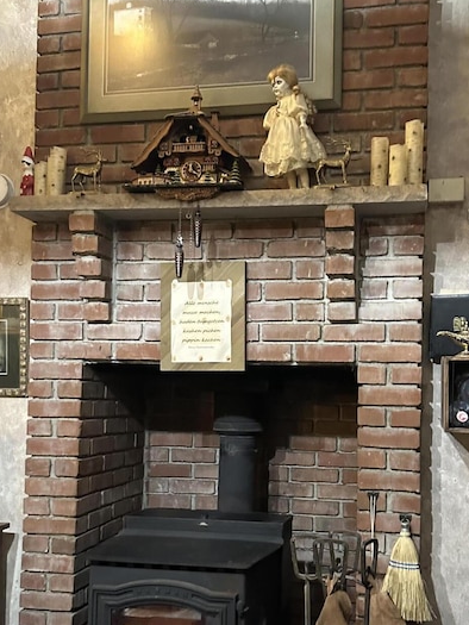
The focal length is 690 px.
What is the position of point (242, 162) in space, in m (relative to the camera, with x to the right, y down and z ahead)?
(0.03, -0.50, 2.35)

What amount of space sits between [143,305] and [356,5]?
1.27 metres

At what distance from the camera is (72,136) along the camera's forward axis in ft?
8.74

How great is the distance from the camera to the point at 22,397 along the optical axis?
8.72ft

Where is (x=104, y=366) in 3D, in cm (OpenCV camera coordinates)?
(-50, 21, 266)

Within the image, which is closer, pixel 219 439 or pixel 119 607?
pixel 119 607

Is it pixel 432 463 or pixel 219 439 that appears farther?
pixel 219 439

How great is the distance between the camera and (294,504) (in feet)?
8.81

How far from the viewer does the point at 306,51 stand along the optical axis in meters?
2.47

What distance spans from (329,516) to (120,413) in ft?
3.03

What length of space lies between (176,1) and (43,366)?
4.63ft

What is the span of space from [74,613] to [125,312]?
1108 millimetres

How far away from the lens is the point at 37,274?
103 inches

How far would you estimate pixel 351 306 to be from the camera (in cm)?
230

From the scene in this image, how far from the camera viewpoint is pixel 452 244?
2.37m

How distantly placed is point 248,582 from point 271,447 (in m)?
0.75

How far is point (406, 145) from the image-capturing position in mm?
2259

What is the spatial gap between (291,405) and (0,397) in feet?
3.71

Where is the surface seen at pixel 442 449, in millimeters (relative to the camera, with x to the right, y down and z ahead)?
(707, 466, 2304)

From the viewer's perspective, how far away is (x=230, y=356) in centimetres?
240
